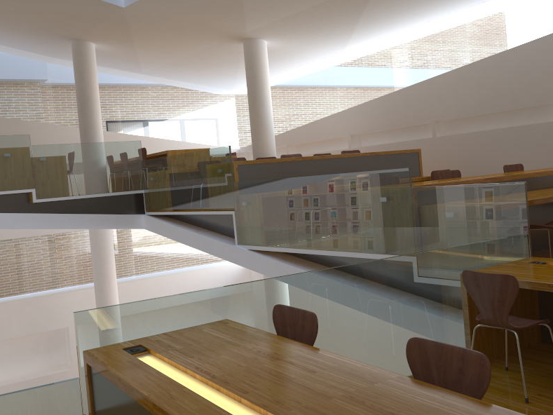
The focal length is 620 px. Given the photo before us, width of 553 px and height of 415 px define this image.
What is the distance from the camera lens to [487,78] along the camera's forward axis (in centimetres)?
902

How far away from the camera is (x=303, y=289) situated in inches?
142

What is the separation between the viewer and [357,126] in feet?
38.2

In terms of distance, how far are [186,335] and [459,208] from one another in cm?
273

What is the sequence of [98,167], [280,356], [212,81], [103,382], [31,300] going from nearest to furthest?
[280,356]
[103,382]
[98,167]
[31,300]
[212,81]

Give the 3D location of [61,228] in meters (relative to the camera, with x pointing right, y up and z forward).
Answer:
(-3.10, -0.30, 9.04)

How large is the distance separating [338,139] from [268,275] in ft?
19.6

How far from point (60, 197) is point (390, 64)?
19.5 ft

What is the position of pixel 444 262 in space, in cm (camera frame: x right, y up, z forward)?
(111, -36, 409)

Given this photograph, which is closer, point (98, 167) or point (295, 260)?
point (295, 260)

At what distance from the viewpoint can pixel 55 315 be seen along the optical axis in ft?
43.6

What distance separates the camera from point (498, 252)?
170 inches

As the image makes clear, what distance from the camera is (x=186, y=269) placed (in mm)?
15114

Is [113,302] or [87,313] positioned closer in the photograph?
[87,313]

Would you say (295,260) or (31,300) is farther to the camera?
(31,300)

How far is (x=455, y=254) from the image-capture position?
4.13 meters

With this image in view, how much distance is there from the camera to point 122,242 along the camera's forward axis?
14.3 meters

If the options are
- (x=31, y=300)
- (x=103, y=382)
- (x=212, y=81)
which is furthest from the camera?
(x=212, y=81)

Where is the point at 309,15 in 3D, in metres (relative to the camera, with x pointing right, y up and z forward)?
(0.51, 2.98, 9.57)

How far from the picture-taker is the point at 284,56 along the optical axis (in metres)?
12.2

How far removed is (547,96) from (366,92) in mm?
3862

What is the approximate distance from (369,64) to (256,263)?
5592 millimetres

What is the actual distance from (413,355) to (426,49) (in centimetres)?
864
